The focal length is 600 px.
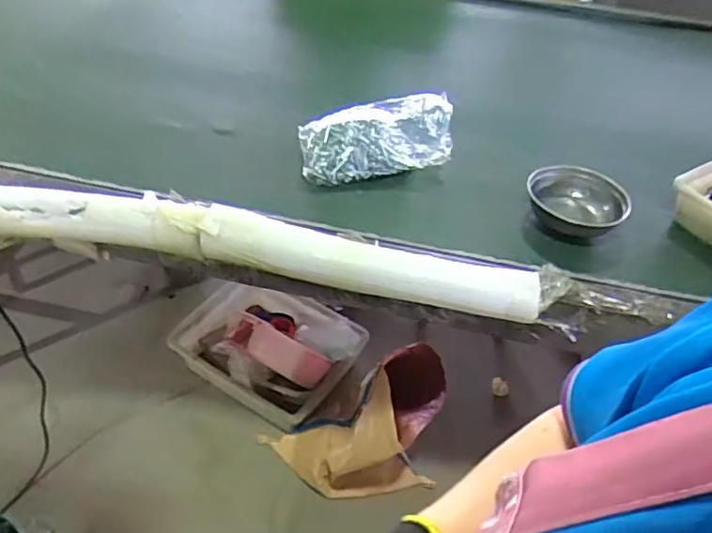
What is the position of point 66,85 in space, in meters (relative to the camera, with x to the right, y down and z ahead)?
(-0.535, -0.334, 1.109)

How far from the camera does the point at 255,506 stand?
1545mm

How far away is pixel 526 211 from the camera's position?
1079mm

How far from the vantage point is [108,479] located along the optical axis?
156.7 centimetres

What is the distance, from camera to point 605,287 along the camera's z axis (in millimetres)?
849

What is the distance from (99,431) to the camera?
1.656 metres

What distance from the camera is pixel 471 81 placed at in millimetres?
1514

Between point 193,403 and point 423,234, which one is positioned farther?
point 193,403

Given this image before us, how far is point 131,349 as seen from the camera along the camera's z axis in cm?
202.3

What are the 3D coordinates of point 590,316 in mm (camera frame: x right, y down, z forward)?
(325, 70, 832)

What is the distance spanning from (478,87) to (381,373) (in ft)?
2.487

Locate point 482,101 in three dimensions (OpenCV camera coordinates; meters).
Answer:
(0.324, -0.422, 1.537)

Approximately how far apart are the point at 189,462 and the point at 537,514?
1.541m

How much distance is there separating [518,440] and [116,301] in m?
1.826

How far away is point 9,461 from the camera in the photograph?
1599mm

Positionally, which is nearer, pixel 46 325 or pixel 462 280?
pixel 462 280

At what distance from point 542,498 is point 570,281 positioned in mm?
642

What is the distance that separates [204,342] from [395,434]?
803 millimetres

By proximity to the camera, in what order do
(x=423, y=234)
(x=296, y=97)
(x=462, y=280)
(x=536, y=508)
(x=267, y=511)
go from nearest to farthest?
(x=536, y=508)
(x=462, y=280)
(x=423, y=234)
(x=296, y=97)
(x=267, y=511)

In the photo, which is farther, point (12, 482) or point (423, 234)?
point (12, 482)

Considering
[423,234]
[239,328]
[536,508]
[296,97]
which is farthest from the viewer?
[239,328]

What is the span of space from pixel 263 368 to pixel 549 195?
99.0cm

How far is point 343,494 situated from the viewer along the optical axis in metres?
1.559
